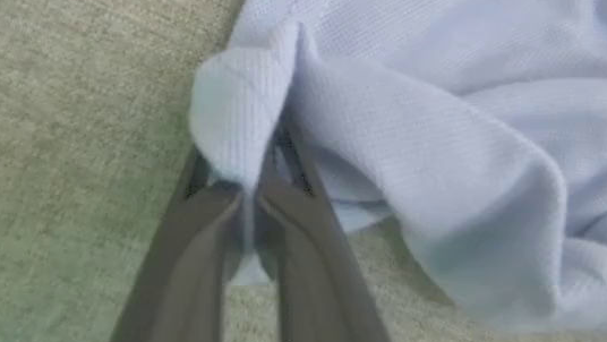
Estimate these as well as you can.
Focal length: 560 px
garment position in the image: (524, 60)
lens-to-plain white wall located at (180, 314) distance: plain white wall not found
